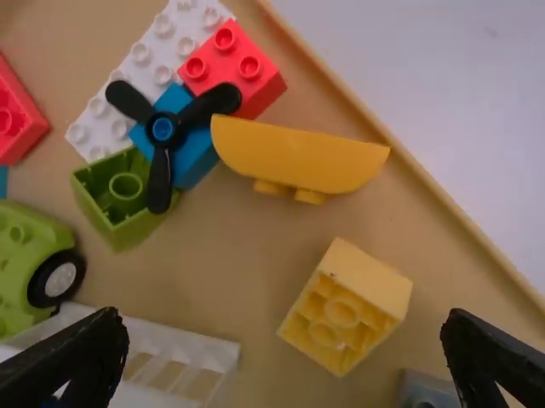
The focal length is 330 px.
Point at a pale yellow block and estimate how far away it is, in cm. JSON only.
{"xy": [352, 302], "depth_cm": 11.4}
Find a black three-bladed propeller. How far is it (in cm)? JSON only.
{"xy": [167, 129], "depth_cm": 13.5}
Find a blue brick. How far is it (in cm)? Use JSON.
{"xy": [196, 159], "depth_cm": 13.8}
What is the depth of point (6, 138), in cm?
17.1
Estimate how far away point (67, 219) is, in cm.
17.5
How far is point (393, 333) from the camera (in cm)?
14.1
